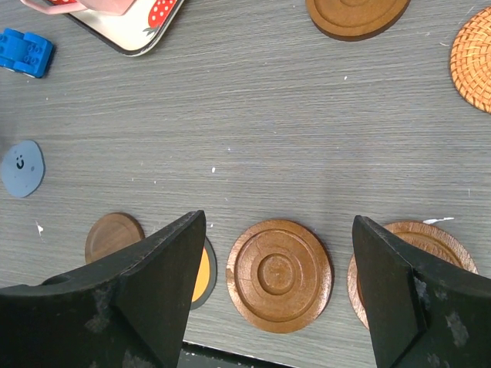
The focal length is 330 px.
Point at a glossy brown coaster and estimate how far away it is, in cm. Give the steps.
Pixel: (351, 18)
Opposite edges: (311, 18), (398, 18)
Apparent size = 398 - 311 = 87 px
Physical size ≈ 8.7 cm
Distance = focal length · physical size / apparent size = 330 · 8.7 / 87 = 33.0 cm
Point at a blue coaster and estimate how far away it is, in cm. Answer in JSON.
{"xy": [22, 163], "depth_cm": 48.1}
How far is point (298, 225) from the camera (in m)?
0.327
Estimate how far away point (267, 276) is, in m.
0.336
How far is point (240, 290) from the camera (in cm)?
34.2
